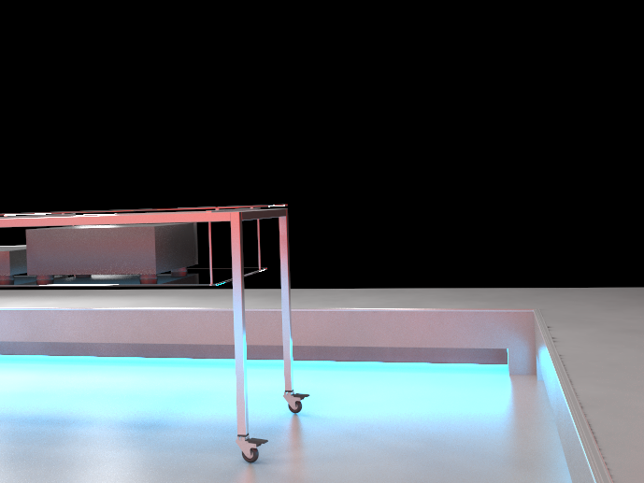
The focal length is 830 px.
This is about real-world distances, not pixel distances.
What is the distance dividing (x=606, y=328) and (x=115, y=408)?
5.48ft

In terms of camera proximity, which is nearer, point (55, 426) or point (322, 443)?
point (322, 443)

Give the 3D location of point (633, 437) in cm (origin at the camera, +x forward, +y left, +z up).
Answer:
(156, -56, -35)

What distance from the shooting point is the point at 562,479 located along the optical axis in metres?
2.09

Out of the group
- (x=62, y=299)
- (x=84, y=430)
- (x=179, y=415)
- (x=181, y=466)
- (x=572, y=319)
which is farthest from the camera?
(x=62, y=299)

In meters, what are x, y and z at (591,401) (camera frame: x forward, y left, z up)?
(1.83, -0.57, -0.34)

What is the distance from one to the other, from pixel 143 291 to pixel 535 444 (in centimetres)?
253

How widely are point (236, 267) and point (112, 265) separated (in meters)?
0.46

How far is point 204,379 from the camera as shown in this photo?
3.31 metres

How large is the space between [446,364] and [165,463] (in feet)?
5.18

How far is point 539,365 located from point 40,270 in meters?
1.71

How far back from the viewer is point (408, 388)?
310 cm

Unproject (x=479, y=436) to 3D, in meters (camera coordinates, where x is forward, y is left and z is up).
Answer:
(2.47, -0.45, -0.56)

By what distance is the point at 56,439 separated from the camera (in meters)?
2.50

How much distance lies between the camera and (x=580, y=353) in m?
2.37

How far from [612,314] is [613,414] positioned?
147 cm

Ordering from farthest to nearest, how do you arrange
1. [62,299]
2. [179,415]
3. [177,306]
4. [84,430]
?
1. [62,299]
2. [177,306]
3. [179,415]
4. [84,430]

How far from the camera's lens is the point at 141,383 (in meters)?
3.27

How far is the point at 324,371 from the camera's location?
3434 millimetres

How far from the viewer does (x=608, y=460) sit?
1.44 meters

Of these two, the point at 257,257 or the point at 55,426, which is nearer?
the point at 55,426

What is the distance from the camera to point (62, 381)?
3327 mm

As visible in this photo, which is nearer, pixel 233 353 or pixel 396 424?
pixel 396 424
